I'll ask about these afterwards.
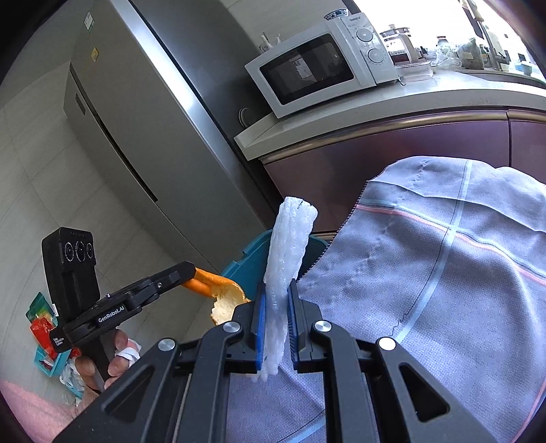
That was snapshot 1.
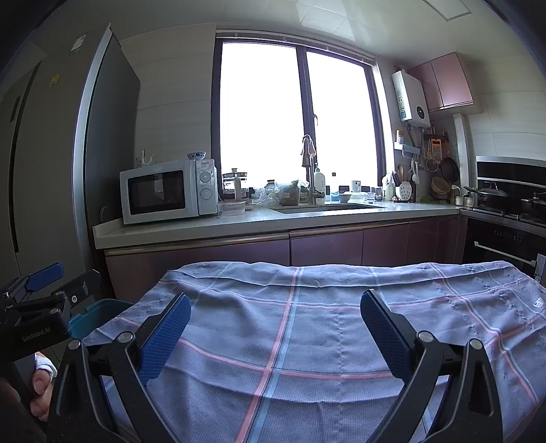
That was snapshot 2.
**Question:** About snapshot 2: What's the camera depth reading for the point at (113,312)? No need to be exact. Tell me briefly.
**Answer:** Roughly 17in.

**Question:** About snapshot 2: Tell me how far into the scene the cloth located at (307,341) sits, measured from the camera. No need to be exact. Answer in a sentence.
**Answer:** The cloth located at (307,341) sits about 10in away.

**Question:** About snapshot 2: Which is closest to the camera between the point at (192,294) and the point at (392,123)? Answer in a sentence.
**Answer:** That's the point at (192,294).

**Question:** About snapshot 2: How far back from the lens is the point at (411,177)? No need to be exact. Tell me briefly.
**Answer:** 59in.

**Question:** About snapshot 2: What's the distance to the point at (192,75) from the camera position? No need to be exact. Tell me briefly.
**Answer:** Looks like 40in.

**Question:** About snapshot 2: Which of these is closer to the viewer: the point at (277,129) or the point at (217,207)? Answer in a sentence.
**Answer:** That's the point at (217,207).

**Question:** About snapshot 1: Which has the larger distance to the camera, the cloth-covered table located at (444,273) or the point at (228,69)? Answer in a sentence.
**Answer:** The more distant is the point at (228,69).

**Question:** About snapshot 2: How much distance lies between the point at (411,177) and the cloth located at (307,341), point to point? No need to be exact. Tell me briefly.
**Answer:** Approximately 72in.

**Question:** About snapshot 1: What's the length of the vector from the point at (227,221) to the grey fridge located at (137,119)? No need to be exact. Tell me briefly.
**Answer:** Around 20in.

